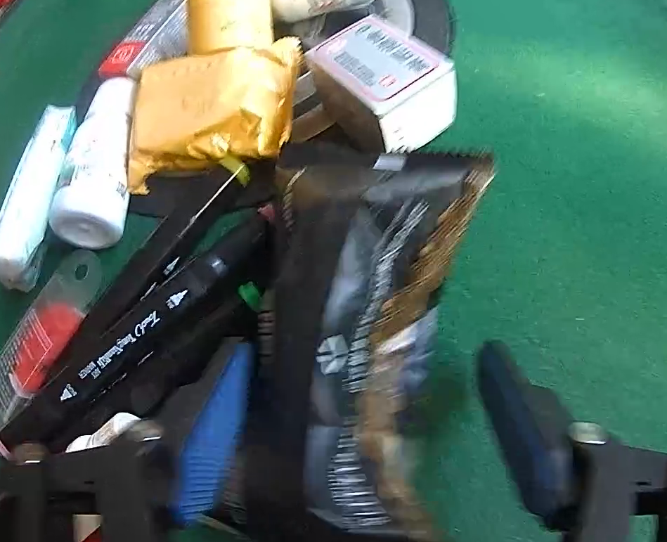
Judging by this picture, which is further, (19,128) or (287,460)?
(19,128)

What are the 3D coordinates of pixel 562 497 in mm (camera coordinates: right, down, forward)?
(40, 42, 62)

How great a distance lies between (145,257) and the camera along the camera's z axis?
146 mm

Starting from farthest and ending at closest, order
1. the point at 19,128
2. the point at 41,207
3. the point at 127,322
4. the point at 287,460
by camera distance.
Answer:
the point at 19,128 → the point at 41,207 → the point at 127,322 → the point at 287,460

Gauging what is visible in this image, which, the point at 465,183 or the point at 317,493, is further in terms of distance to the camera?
the point at 465,183

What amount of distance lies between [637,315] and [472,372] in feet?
0.198

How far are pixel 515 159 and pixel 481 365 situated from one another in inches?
3.35

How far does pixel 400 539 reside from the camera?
3.24 inches

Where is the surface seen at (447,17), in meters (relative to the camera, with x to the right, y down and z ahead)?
(0.057, -0.130, 0.188)

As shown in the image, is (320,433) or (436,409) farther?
(436,409)

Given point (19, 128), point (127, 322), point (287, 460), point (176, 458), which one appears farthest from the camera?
point (19, 128)

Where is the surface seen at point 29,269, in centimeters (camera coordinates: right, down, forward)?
(-13.2, 0.3, 15.3)

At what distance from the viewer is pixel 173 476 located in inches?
2.74

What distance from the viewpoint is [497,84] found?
165 millimetres

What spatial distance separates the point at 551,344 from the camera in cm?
12.1

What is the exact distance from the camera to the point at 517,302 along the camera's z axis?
130 mm

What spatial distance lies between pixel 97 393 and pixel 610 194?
7.33 inches

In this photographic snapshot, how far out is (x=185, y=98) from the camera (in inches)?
6.22

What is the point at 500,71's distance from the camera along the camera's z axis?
0.167 m

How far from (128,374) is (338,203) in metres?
0.077

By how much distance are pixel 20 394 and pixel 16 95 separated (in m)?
0.268

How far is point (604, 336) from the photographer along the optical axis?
11.7 cm

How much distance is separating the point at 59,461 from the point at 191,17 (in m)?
0.178
